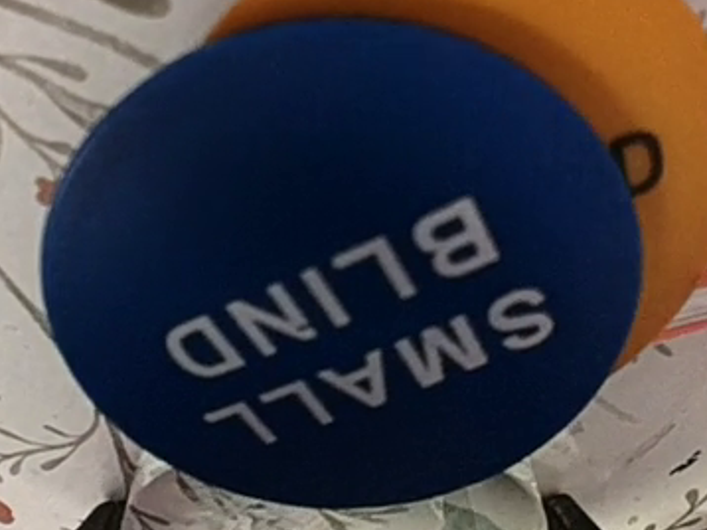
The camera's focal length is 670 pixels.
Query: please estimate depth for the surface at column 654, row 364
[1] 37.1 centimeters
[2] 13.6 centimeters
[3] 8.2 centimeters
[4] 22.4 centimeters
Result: 3
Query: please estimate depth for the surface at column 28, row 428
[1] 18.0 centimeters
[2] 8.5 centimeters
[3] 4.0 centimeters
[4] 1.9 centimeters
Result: 2
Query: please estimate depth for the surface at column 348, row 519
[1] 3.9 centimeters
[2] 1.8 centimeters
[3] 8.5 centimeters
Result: 3
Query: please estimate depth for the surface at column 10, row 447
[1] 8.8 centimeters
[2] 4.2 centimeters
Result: 1
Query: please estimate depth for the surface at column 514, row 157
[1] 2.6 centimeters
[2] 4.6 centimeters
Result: 2
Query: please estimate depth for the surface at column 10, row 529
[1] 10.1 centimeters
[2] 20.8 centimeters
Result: 1
